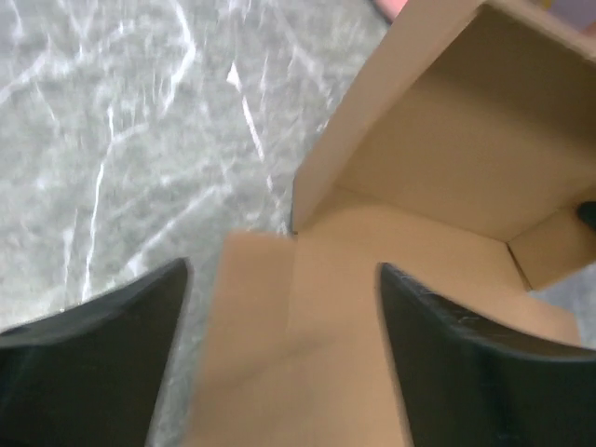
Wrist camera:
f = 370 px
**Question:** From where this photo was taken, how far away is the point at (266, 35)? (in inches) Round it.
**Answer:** About 14 inches

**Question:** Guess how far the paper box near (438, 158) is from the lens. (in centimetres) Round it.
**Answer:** About 28 centimetres

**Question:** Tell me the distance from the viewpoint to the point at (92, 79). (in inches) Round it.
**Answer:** About 11 inches

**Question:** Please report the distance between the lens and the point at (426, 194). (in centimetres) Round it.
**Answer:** About 32 centimetres

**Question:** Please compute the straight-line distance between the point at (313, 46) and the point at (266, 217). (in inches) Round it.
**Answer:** About 8 inches

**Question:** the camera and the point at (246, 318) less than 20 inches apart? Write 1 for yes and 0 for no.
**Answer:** 1

